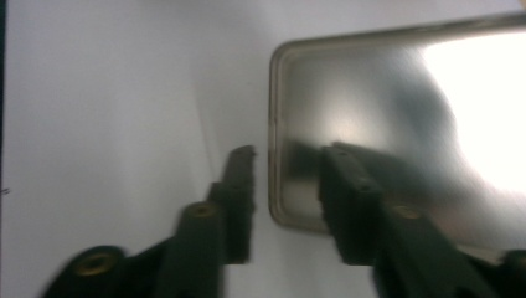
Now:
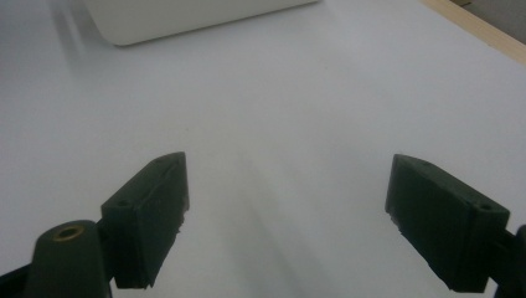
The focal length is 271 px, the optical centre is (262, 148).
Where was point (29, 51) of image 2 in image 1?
out of view
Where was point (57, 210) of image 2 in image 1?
[99, 129]
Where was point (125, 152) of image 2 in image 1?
[180, 86]
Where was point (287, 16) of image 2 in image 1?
out of view
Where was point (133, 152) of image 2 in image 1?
[188, 89]
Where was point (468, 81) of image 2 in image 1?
out of view
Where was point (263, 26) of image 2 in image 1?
out of view
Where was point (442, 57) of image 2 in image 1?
out of view
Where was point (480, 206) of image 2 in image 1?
on the gripper
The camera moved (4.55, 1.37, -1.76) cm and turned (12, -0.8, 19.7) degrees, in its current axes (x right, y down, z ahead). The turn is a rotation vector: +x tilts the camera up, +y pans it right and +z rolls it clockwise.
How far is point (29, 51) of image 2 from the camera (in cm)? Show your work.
Same point in image 1: out of view, so can't triangulate
Estimated depth ~ 24.6 cm
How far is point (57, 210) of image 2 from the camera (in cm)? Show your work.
Same point in image 1: (99, 129)
Lens distortion: small
Without the rotation = (99, 129) rotated by (-12, 0.8, -19.7) degrees = (112, 242)
Disparity in x = 112 - 57 = 55 px
Pixels from centre = 112 - 262 = -150 px
Depth = (focal length * move right - pixels from centre * move ahead) / disparity = (271 * 4.55 - (-150) * (-1.76)) / 55 = (1233.05 - 264) / 55 = 969.05 / 55 = 17.6 cm
